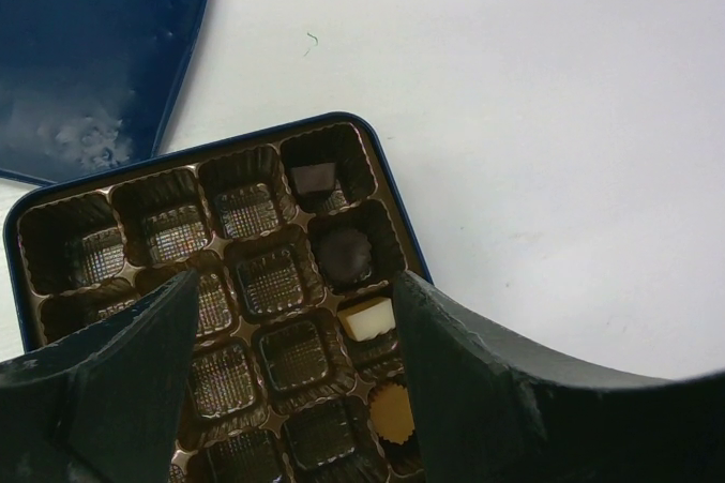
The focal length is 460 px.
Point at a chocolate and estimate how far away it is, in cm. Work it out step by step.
Position in the image: (344, 246)
Opposite edges: (344, 228), (344, 284)
Span in the image = 284 - 228 = 56 px
Physical span ~ 3.1 cm
Depth = focal length * physical span / span in the image = 460 * 3.1 / 56 = 25.5 cm
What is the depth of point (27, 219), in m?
0.213
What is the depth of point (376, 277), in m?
0.255
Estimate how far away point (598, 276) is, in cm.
29.6
